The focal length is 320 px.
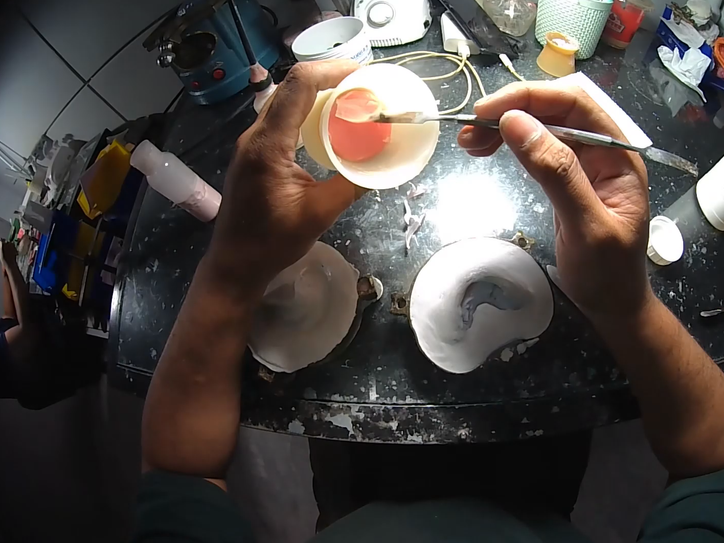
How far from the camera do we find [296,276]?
240mm

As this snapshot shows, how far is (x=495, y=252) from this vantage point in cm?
21.3

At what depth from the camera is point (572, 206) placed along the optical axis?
10.7 cm

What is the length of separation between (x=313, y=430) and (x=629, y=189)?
274mm

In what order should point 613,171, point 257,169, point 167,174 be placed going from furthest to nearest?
point 167,174 → point 257,169 → point 613,171

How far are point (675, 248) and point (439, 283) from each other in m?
0.229

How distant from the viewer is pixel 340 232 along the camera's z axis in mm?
282

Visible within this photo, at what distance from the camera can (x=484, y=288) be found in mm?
210

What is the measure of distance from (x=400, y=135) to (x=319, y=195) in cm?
5.9

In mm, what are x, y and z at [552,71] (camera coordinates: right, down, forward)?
(216, -246, 268)

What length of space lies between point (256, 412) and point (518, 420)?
225 millimetres

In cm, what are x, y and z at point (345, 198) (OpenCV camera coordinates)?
(-1.0, -4.2, 18.0)

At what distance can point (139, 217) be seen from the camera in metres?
0.381

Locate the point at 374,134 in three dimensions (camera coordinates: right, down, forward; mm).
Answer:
(5, -78, 169)

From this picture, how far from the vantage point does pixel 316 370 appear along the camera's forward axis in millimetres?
254

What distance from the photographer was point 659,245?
182mm

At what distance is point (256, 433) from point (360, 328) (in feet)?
3.370

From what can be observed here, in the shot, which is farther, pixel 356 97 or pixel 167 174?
pixel 167 174

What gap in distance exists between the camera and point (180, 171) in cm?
26.6

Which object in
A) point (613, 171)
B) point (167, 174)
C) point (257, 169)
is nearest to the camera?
point (613, 171)

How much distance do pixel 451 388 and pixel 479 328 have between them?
5.5cm

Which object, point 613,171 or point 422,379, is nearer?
point 613,171

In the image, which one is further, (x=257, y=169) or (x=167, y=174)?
(x=167, y=174)
